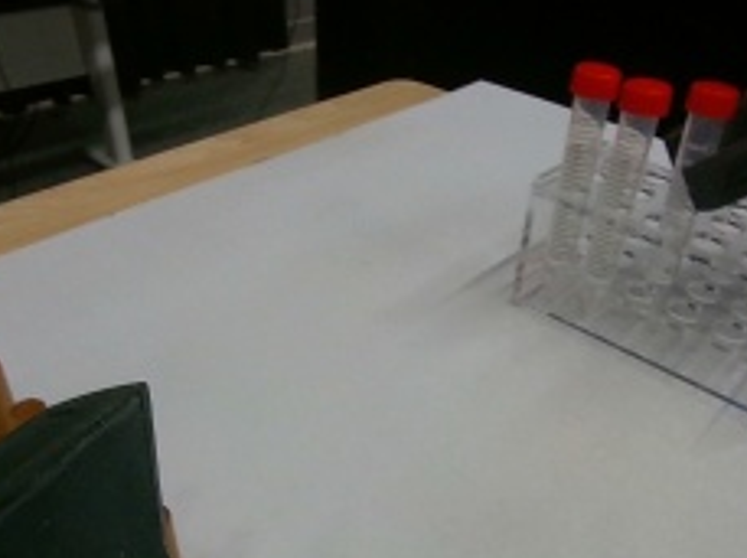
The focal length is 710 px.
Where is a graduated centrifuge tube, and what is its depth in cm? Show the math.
Location: (647, 96)
Edge pixels: (600, 277), (649, 81)
Size in the image = √((649 - 600)² + (277 - 81)²) = 202 px
Actual size ≈ 9.4 cm
Distance = focal length × actual size / size in the image = 710 × 9.4 / 202 = 33.0 cm
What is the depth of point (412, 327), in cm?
37.4
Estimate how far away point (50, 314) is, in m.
0.36
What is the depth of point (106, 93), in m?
1.65
